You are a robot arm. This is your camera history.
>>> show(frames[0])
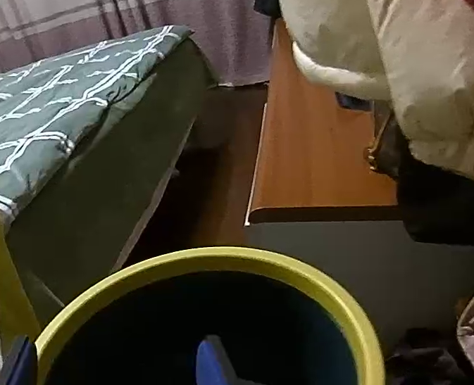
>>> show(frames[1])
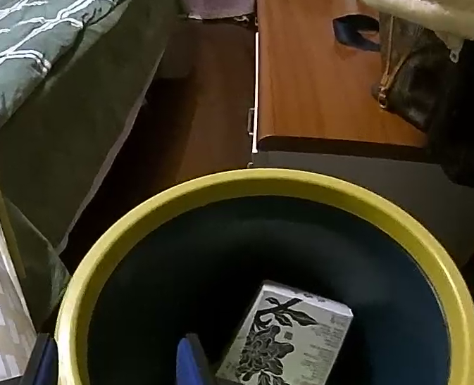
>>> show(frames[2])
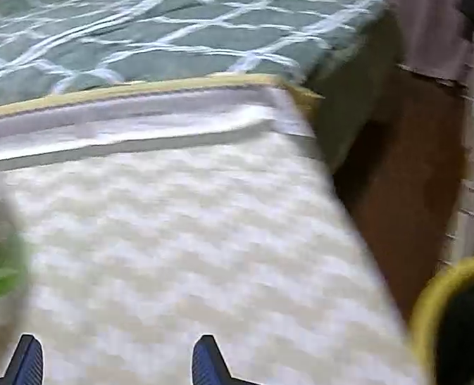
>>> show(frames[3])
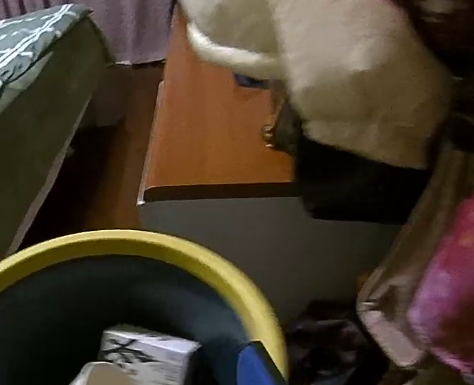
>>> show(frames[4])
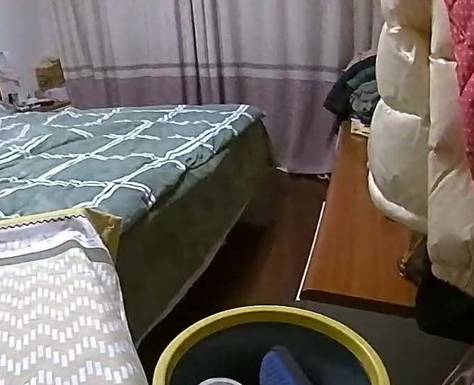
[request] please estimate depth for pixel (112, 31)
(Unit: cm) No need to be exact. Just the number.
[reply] 322
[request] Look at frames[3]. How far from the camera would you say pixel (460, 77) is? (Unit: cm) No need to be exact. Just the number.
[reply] 20
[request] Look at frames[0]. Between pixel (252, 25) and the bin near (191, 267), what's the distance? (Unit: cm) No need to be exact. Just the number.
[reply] 263
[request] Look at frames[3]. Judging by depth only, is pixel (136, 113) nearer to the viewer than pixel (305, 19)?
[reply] No.
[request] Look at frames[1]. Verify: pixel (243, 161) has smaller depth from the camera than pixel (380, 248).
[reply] No.
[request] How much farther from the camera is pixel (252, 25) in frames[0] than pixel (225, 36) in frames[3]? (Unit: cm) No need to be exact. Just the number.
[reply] 237
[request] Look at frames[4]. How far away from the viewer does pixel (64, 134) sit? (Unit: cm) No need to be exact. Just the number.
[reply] 181
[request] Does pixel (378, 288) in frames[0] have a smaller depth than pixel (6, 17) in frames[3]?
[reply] Yes.
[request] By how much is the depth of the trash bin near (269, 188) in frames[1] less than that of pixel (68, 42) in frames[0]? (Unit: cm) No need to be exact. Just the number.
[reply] 261
